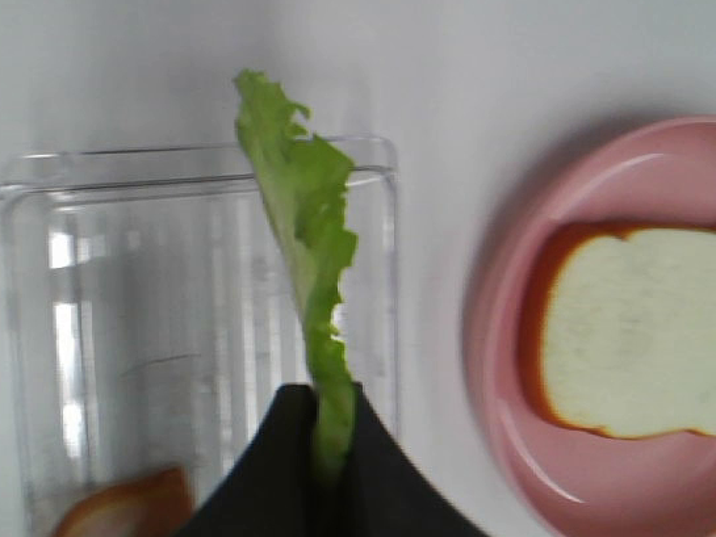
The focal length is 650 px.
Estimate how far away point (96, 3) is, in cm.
24.7
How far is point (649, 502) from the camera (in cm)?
33.3
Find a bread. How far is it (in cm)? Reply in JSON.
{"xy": [627, 339], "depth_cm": 29.4}
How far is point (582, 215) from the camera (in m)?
0.305
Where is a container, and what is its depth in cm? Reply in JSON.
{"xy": [156, 340], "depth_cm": 26.5}
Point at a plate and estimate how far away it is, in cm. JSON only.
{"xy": [653, 496], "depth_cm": 33.4}
